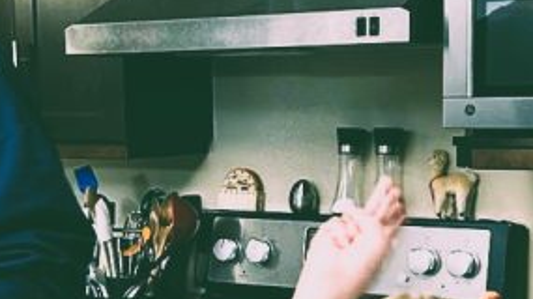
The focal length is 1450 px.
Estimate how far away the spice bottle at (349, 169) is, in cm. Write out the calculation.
Opposite edges: (351, 126), (347, 209)
Actual span: about 18.9 cm
Span in the image = sqrt((351 - 347)^2 + (209 - 126)^2) = 83 px
Depth = focal length * actual span / span in the image = 1450 * 18.9 / 83 = 330.2 cm
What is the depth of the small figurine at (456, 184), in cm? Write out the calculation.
Opposite edges: (445, 149), (445, 220)
Actual span: about 15.6 cm
Span in the image = 220 - 149 = 71 px
Depth = focal length * actual span / span in the image = 1450 * 15.6 / 71 = 318.6 cm
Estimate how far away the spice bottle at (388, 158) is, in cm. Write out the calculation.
Opposite edges: (401, 128), (396, 186)
Actual span: about 13.1 cm
Span in the image = sqrt((401 - 396)^2 + (186 - 128)^2) = 58 px
Depth = focal length * actual span / span in the image = 1450 * 13.1 / 58 = 327.5 cm
